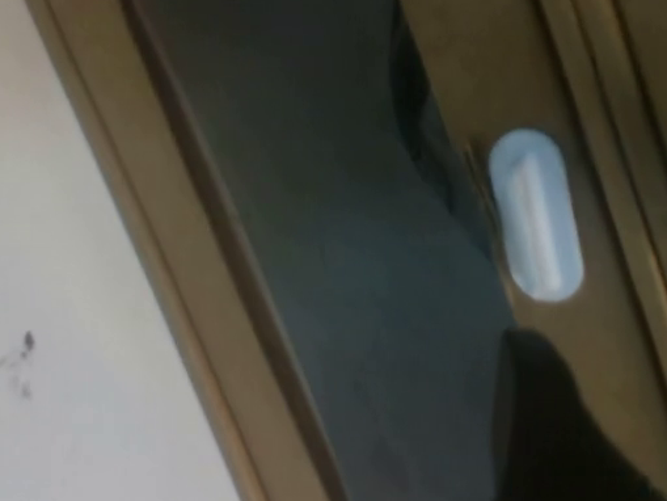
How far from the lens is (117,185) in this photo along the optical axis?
0.24m

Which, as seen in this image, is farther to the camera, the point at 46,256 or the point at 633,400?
the point at 46,256

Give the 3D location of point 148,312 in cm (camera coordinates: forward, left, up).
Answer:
(24.9, 5.8, -2.0)

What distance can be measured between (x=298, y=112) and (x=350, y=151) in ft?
0.06

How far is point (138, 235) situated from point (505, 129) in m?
0.13

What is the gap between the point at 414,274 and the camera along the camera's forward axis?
0.20 meters

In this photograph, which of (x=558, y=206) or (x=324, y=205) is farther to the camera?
(x=324, y=205)

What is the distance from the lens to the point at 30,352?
0.21 m

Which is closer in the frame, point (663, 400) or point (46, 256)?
point (663, 400)

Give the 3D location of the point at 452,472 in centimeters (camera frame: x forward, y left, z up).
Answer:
(22.8, -3.4, -6.3)

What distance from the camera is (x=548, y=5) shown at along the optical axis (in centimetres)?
15.9

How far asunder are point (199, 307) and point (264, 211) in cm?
4.3

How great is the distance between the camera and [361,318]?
216mm

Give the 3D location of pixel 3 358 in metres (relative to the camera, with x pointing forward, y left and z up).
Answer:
(0.206, 0.085, -0.028)

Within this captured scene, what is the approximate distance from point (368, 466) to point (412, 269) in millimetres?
68

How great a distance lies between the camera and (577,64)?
6.32 inches

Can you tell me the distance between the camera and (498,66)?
0.17 meters

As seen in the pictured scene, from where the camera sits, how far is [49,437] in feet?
0.69

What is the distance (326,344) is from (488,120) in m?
0.08

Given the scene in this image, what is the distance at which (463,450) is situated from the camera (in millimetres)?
225

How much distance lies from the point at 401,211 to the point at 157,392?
0.324 feet
